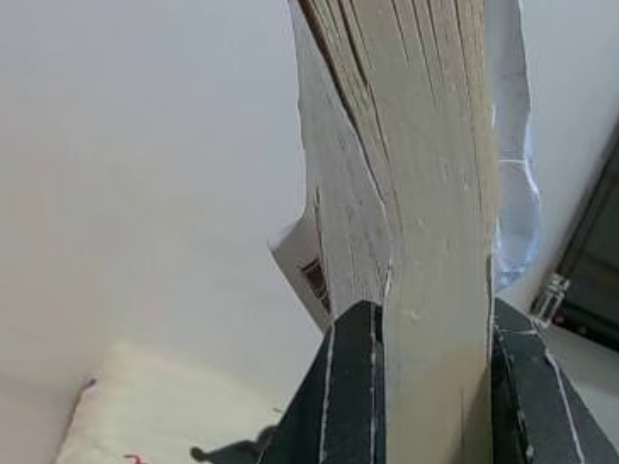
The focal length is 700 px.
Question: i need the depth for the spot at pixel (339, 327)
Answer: Around 92 millimetres.

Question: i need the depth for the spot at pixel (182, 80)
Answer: Around 876 millimetres.

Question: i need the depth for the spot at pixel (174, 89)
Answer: Around 876 millimetres.

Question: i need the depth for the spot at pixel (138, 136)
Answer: Around 877 millimetres.

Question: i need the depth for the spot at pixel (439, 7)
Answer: Around 97 millimetres.

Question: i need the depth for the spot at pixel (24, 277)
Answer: Around 875 millimetres.

